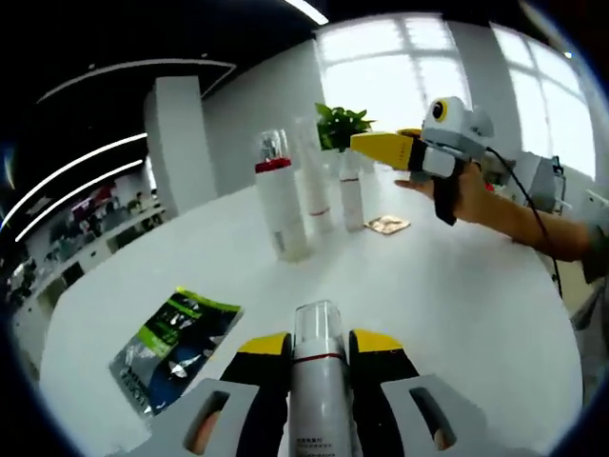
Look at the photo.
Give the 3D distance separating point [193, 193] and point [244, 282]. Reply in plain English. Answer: That's roughly 2.621 meters.
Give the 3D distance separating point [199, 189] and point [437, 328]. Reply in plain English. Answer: That's roughly 2.863 meters.
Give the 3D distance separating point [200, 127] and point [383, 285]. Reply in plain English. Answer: That's roughly 3.056 meters.
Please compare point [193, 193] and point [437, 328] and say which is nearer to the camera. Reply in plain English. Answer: Looks like point [437, 328].
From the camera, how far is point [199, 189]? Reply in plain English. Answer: Roughly 2.343 meters from the viewpoint.
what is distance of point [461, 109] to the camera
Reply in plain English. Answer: Approximately 0.137 meters.
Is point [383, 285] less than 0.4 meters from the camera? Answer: yes
